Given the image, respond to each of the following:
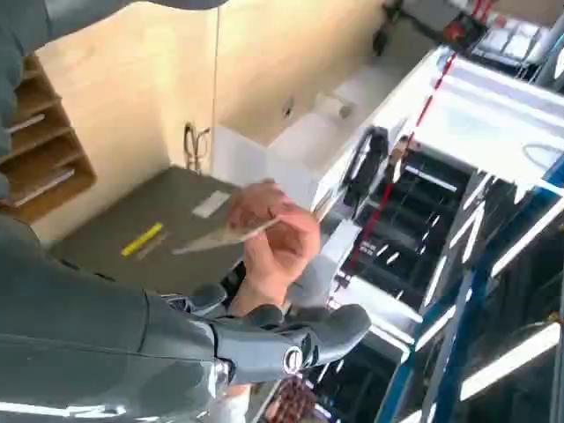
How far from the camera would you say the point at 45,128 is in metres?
0.332

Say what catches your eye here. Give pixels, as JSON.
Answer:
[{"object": "card", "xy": [233, 234]}]

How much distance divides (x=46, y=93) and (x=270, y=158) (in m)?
0.449

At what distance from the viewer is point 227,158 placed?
790 mm

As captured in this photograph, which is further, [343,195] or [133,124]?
[343,195]

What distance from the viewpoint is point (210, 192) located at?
0.627 meters

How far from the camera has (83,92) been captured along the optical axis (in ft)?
1.546

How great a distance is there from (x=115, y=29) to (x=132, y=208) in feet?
0.851

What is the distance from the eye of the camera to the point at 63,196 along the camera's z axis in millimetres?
346

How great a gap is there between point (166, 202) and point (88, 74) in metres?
0.219

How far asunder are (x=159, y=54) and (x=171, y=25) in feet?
0.144

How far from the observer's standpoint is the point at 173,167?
0.683 metres

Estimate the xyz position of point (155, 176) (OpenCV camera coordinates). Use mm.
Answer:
(-225, -62, 670)

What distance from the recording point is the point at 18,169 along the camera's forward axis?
328 mm

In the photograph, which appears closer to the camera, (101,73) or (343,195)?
(101,73)

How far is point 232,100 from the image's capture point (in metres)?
0.782

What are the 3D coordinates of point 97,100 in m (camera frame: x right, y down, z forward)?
(-0.246, -0.148, 0.496)
